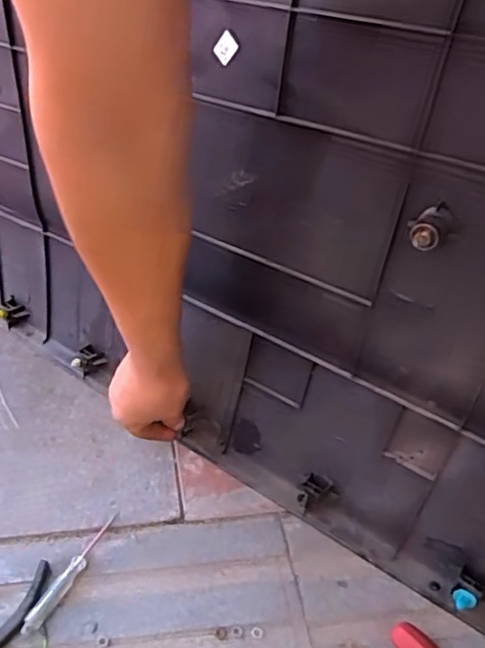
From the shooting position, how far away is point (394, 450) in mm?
538

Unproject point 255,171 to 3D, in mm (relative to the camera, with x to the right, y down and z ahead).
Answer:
(8, -119, 490)

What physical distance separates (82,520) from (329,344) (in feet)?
1.003

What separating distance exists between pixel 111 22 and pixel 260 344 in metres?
0.344

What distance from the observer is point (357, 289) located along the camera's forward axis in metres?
0.489

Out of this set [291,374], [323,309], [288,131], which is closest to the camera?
[288,131]

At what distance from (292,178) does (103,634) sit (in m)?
0.422

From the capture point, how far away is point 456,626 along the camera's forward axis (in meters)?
0.521

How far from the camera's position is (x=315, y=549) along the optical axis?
574 mm

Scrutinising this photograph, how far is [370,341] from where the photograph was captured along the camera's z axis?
50.3 centimetres

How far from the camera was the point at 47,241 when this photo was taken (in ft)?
2.310

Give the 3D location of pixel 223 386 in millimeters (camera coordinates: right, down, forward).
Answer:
(-22, 68, 627)

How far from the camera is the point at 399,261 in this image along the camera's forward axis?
17.94 inches

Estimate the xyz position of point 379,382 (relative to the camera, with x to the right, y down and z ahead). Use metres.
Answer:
(0.113, 0.051, 0.519)

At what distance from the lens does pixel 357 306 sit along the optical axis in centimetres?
49.6

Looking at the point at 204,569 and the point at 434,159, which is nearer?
the point at 434,159

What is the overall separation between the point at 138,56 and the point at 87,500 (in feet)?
1.476

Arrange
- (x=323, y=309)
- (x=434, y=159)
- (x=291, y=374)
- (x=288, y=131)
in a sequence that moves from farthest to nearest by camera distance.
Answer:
1. (x=291, y=374)
2. (x=323, y=309)
3. (x=288, y=131)
4. (x=434, y=159)

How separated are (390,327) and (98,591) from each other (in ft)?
1.164

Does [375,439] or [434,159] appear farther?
[375,439]

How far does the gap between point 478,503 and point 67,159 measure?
0.419 meters

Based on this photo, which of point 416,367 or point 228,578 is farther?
point 228,578

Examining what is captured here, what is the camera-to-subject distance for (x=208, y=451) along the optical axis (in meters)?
0.654
